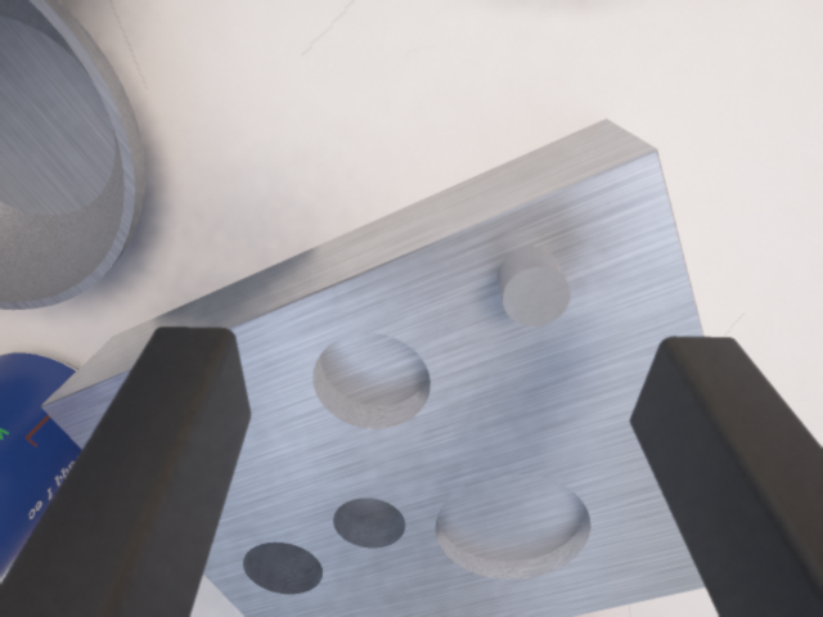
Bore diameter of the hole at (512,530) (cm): 5
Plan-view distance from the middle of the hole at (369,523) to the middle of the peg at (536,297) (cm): 10
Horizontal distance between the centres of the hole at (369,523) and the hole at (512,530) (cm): 5
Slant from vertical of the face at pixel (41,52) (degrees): 90
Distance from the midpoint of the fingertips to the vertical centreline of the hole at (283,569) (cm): 13
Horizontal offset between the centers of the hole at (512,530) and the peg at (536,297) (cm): 9
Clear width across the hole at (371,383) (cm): 3
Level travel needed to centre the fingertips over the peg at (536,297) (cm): 2
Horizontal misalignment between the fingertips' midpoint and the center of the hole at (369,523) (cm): 9
